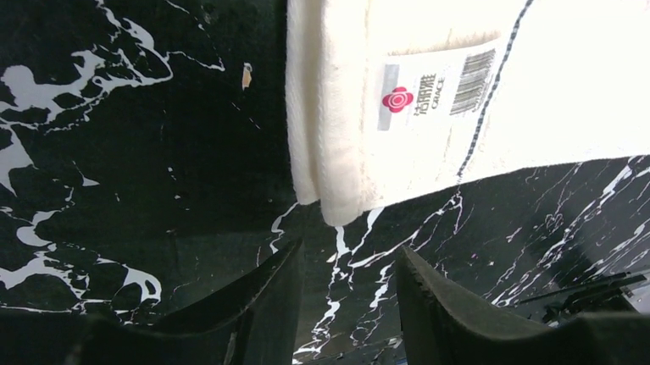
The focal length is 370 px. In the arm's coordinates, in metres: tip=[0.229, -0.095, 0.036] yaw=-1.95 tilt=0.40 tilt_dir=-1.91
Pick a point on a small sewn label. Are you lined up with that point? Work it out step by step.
Small sewn label: at (435, 82)
Going straight down, the gripper lands at: (339, 229)
Gap right in the image: about 0.039 m
Gap up in the image: about 0.058 m
Image right, in the arm's axes = (cos(yaw), sin(yaw)) = (cos(-1.95), sin(-1.95)) = (-0.370, -0.929)
Image up, in the arm's axes = (-sin(yaw), cos(yaw)) = (0.929, -0.370)
Move = gap right * image right + gap up * image up = 0.039 * (-0.370, -0.929) + 0.058 * (0.929, -0.370) = (0.039, -0.058) m
Target = tip + move = (0.229, -0.095) + (0.039, -0.058) = (0.268, -0.153) m
Distance to move = sqrt(0.039^2 + (-0.058)^2) = 0.070 m
Lined up (within 0.02 m)? 0.070 >= 0.02, so no
